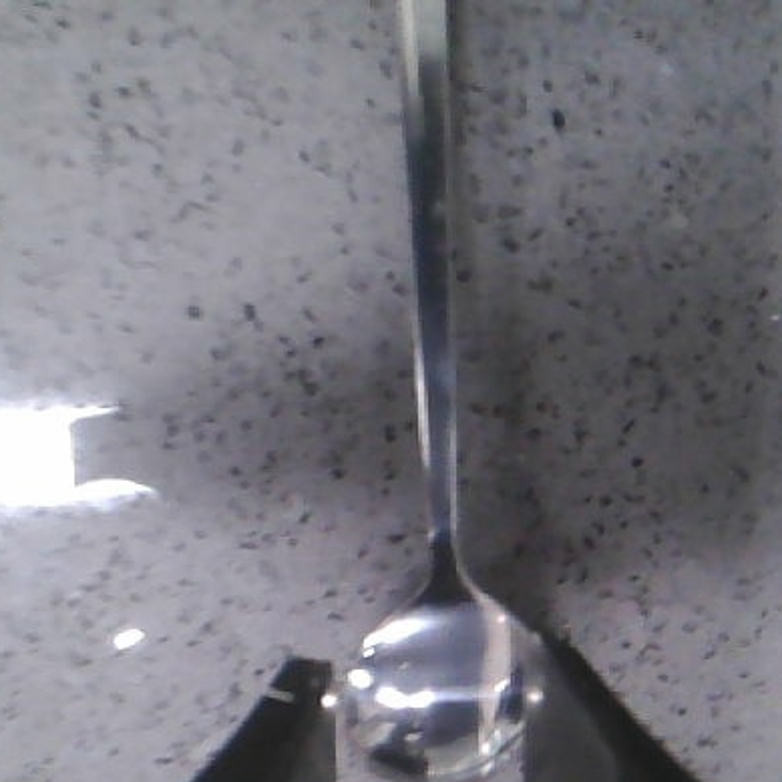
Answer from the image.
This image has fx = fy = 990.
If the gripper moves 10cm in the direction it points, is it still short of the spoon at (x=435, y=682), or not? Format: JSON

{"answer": false}

